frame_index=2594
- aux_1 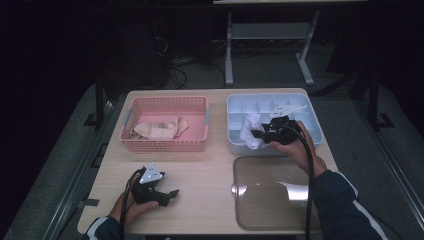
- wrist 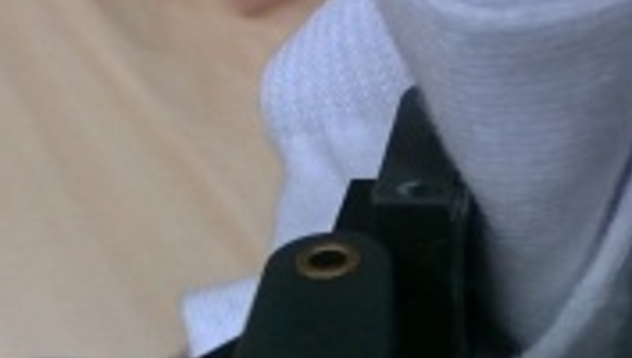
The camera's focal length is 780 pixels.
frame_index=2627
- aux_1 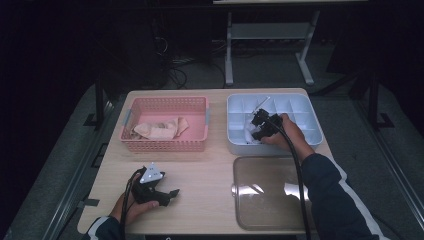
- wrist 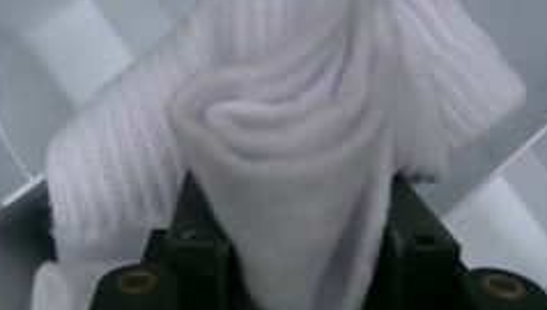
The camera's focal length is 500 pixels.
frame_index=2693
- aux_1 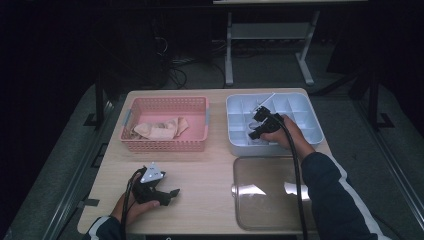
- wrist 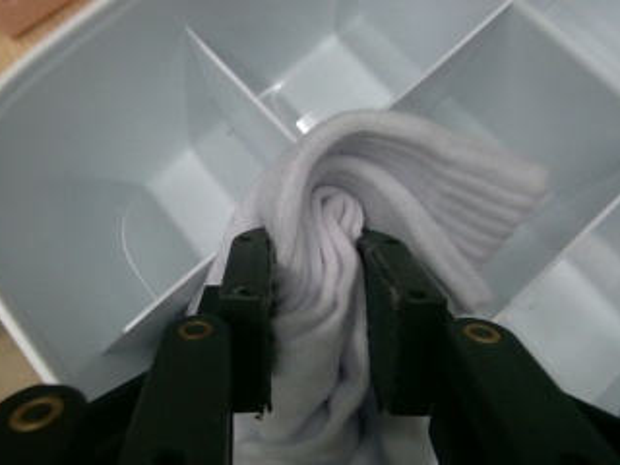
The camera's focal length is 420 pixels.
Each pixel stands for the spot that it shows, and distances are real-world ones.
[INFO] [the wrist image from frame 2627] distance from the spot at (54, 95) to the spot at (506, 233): 160 millimetres
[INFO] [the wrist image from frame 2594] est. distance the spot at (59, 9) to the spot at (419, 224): 275 millimetres
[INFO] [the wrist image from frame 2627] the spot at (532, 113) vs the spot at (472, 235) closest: the spot at (532, 113)
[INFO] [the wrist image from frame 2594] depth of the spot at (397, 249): 73 millimetres
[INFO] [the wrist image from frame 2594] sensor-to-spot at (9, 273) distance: 264 millimetres
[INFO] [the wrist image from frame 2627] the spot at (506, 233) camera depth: 179 millimetres
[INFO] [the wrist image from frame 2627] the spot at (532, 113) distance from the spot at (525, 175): 41 millimetres
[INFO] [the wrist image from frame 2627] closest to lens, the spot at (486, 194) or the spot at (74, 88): the spot at (74, 88)
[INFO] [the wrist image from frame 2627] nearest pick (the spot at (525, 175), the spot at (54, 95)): the spot at (54, 95)
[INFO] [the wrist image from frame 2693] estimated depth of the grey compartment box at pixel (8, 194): 101 millimetres
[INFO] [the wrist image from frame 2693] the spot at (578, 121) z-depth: 147 millimetres
